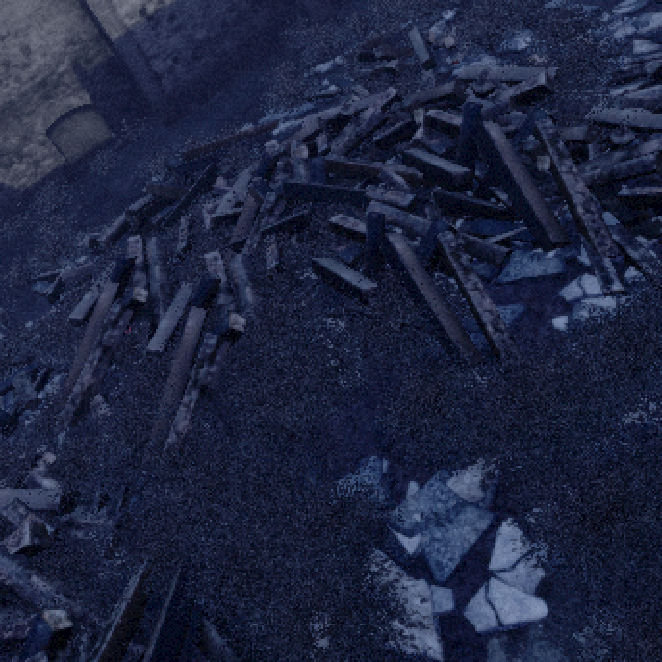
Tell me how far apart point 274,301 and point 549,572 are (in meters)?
4.02

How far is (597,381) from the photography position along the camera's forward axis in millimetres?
4703

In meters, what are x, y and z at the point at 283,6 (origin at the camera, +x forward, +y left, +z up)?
(14.77, 1.20, 8.01)

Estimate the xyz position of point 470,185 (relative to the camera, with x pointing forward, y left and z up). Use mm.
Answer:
(7213, -1589, 1701)

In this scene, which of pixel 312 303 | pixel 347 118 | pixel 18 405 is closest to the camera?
pixel 312 303

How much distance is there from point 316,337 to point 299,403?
74 centimetres

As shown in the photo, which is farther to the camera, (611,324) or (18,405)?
(18,405)

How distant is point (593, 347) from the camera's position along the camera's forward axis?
4855mm

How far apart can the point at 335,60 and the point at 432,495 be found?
10.4m

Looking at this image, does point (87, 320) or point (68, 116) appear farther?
point (68, 116)

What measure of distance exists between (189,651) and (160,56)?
13.1 metres

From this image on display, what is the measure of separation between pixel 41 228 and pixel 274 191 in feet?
22.6

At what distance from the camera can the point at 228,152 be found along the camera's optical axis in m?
10.4

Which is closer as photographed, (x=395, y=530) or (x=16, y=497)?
(x=395, y=530)

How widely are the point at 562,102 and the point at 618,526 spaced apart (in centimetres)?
559

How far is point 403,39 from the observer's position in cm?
1122

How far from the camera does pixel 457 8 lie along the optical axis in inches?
461

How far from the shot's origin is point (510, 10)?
9981 millimetres

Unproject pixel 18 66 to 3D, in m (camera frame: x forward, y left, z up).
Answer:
(13.24, 7.13, 6.03)

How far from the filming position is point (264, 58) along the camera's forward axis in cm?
1511

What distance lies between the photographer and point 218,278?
7.18m

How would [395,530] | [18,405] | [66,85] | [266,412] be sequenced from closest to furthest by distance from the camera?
[395,530]
[266,412]
[18,405]
[66,85]

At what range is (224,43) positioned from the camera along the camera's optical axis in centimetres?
1449
